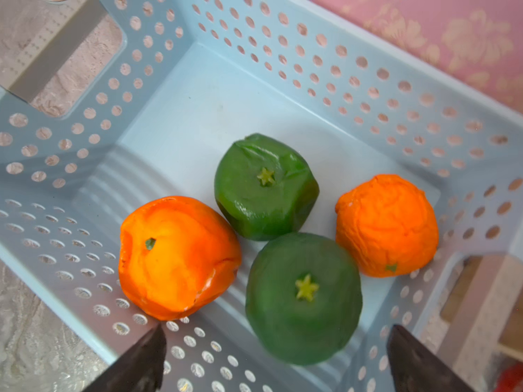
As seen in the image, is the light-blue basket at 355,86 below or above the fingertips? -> above
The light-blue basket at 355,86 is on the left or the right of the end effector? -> right
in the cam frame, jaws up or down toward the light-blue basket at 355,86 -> up
